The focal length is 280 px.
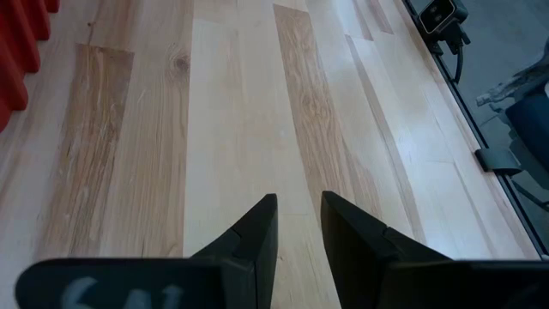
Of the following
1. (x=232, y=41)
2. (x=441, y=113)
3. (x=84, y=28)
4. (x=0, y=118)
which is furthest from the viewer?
(x=441, y=113)

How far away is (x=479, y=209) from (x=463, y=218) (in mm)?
29

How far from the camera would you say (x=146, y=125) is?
7.72 inches

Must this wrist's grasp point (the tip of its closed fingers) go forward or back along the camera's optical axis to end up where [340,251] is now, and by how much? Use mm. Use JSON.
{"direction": "back", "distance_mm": 26}

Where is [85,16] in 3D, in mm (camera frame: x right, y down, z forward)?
(-156, -115, 224)

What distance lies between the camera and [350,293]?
0.077 meters

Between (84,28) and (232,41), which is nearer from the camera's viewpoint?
(84,28)

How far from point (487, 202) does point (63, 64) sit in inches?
15.49

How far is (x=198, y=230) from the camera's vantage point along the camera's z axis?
0.571 feet

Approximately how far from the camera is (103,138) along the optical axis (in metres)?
0.182

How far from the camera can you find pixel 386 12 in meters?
0.410

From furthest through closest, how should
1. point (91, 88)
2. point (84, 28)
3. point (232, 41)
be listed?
1. point (232, 41)
2. point (84, 28)
3. point (91, 88)

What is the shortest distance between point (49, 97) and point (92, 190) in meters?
0.075

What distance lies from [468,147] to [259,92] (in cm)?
24.9

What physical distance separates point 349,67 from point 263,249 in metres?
0.290

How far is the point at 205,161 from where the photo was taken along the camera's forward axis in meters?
0.198

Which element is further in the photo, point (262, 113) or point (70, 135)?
point (262, 113)

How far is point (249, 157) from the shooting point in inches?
8.35

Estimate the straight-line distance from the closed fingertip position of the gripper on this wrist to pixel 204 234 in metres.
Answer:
0.090

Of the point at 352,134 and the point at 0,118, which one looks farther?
the point at 352,134

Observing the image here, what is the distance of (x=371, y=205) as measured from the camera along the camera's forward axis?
22.9 centimetres

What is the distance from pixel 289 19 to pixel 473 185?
0.268 metres

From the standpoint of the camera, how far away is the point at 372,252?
0.209 ft

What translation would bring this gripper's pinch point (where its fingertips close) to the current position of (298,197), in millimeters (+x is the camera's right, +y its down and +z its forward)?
(6, 12, 100)

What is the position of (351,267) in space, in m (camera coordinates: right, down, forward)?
(0.021, 0.030, 0.076)

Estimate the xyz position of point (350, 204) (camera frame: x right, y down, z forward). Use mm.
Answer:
(25, 16, 94)

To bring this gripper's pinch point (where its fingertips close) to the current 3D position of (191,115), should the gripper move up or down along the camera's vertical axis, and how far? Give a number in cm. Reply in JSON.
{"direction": "up", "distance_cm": 5.1}
